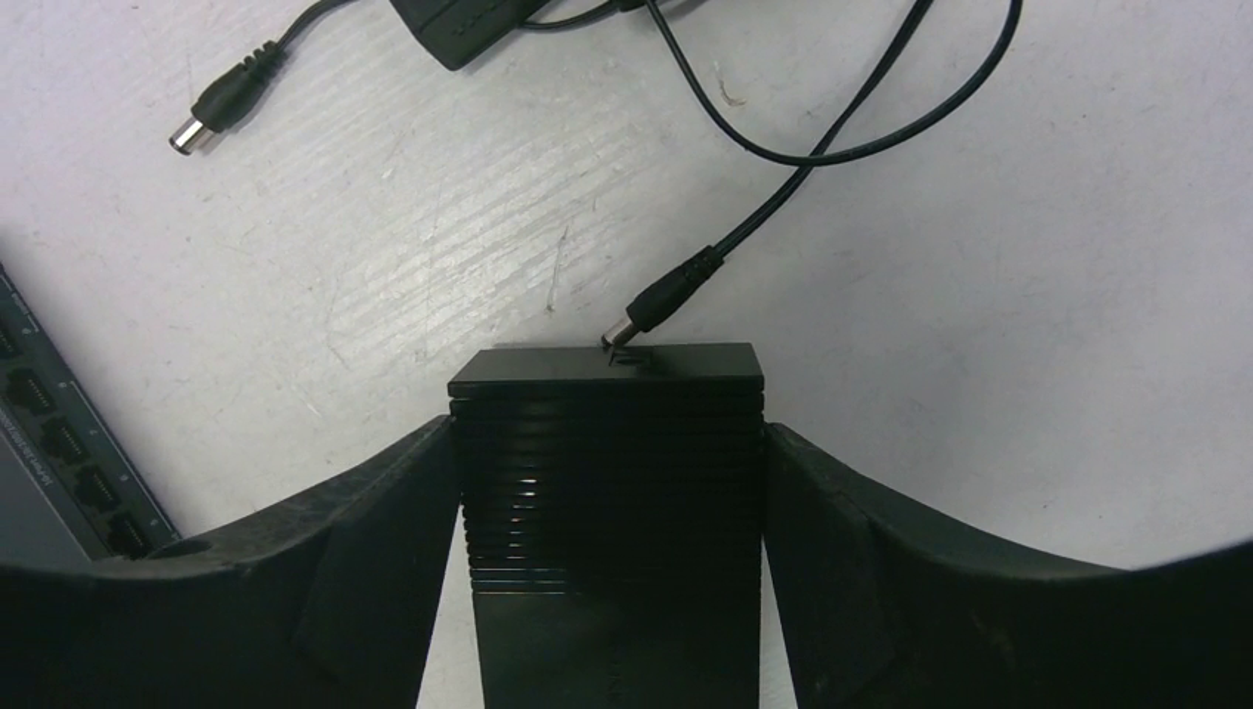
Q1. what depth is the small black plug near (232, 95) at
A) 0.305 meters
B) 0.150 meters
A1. B

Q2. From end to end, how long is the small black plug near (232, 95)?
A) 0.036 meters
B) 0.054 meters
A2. A

